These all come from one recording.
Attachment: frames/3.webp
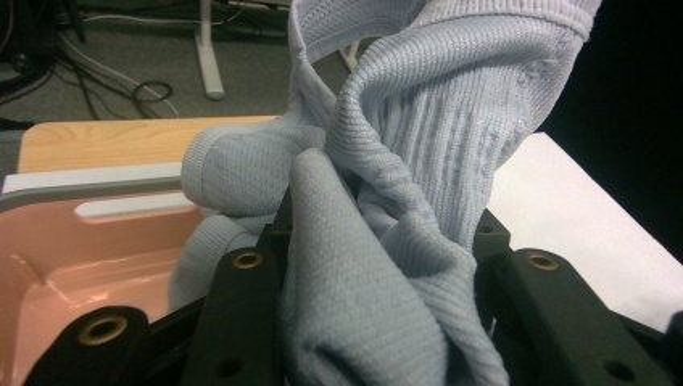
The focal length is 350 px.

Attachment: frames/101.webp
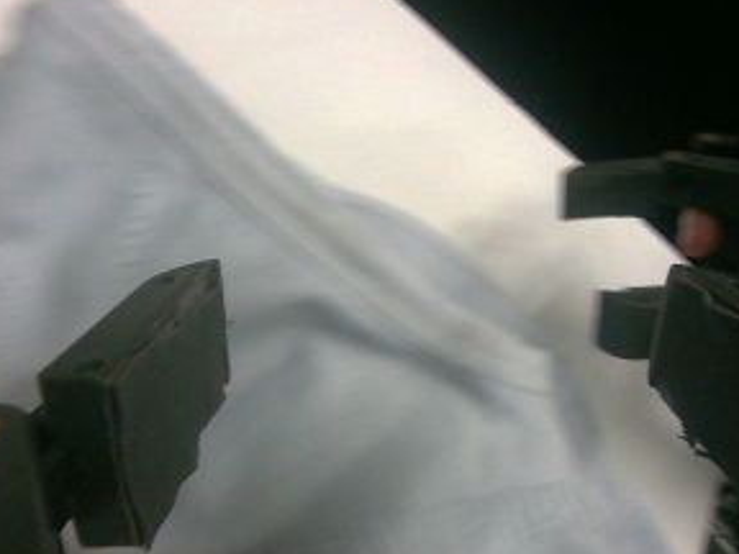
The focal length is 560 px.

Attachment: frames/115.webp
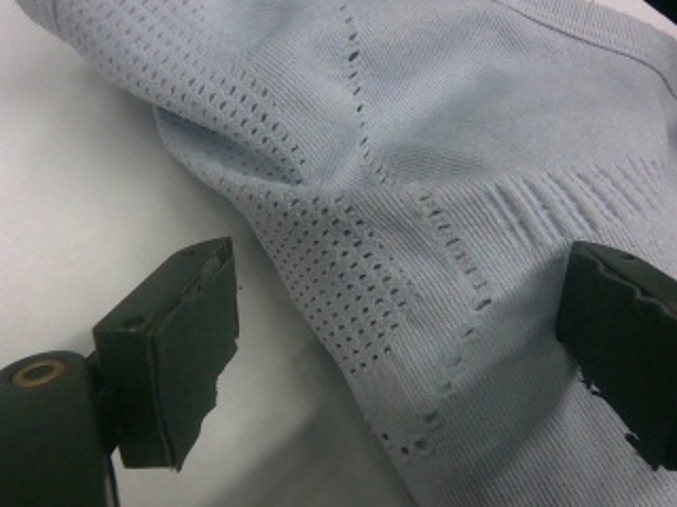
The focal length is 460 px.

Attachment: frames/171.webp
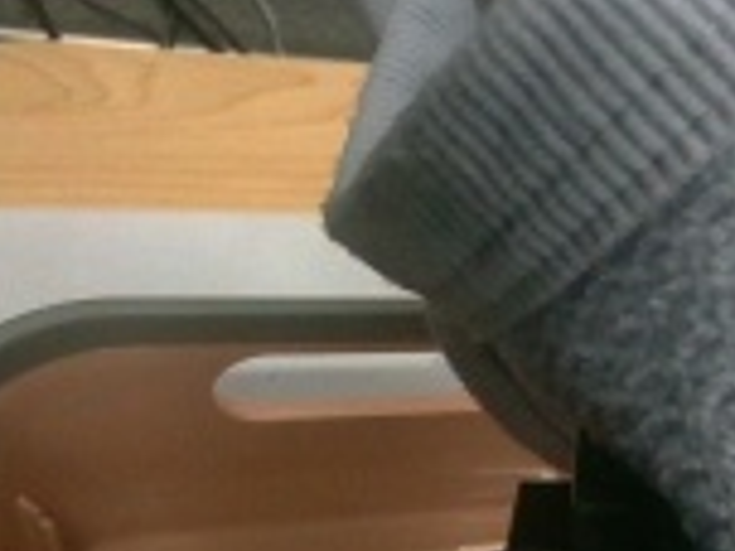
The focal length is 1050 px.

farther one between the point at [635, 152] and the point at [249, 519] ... the point at [249, 519]
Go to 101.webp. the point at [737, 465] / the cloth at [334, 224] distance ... 21 cm
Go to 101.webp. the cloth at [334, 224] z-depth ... 27 cm
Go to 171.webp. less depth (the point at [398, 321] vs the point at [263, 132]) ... the point at [398, 321]
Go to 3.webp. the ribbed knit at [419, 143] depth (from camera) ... 9 cm
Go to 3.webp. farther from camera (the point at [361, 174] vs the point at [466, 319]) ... the point at [361, 174]
